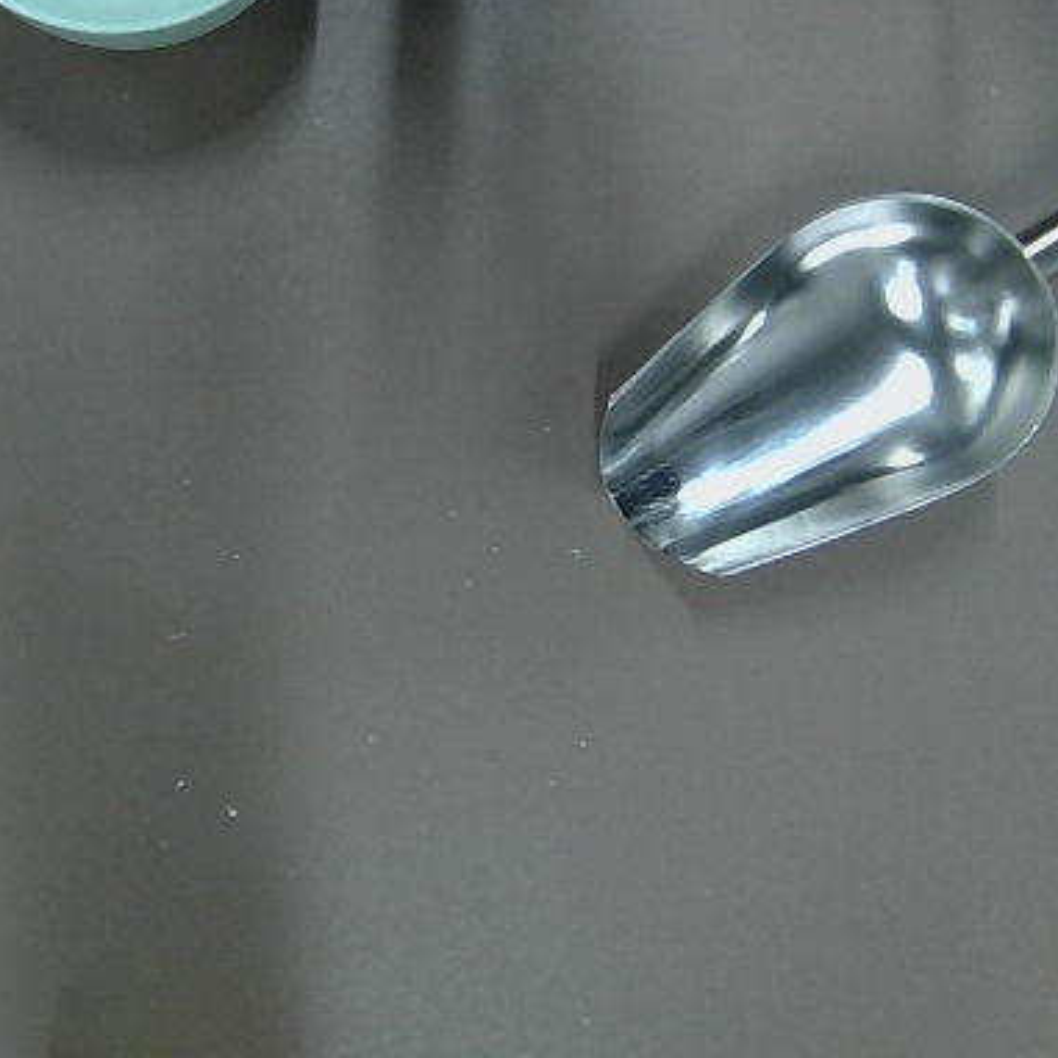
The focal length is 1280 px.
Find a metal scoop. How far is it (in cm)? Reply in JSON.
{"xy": [867, 370], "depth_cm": 42.0}
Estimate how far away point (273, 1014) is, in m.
0.41
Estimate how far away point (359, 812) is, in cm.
42.2
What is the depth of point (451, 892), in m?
0.42
